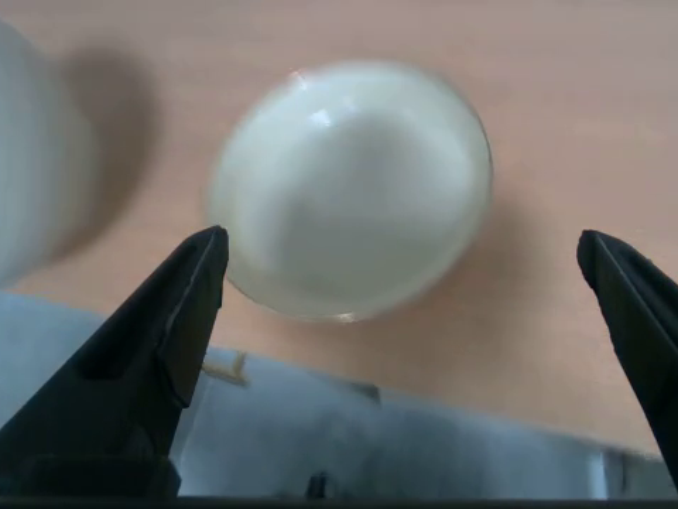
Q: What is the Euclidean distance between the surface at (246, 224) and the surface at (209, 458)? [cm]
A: 93
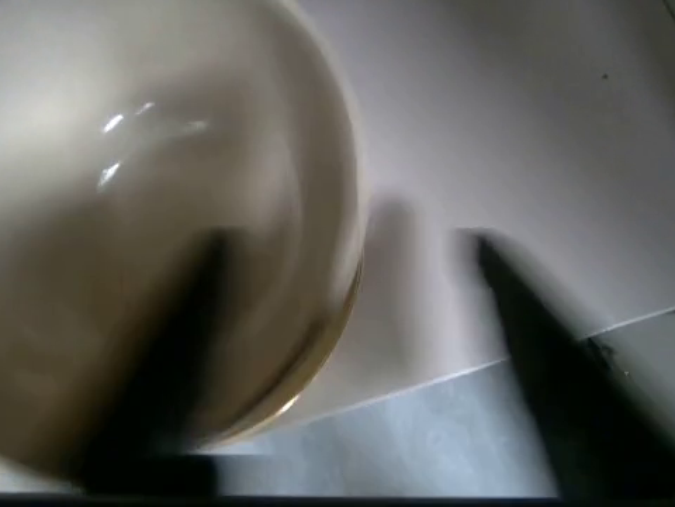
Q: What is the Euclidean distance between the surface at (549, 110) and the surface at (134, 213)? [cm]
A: 17
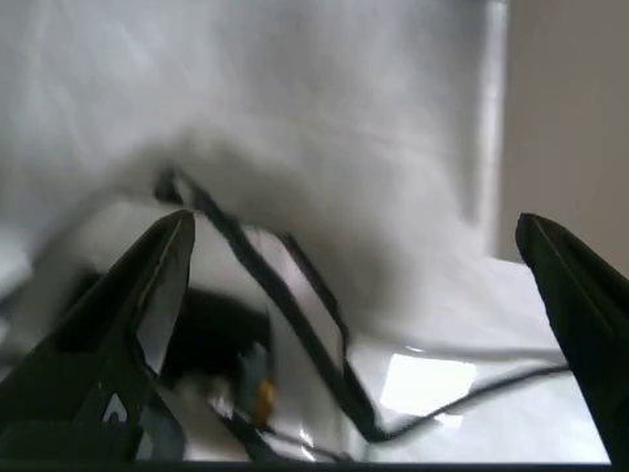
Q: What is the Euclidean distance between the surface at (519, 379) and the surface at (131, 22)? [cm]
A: 95
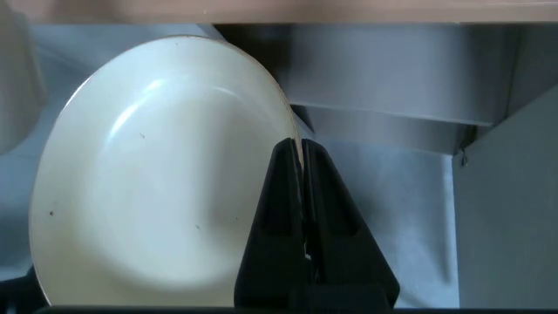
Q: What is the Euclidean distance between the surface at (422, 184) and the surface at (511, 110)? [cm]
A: 43
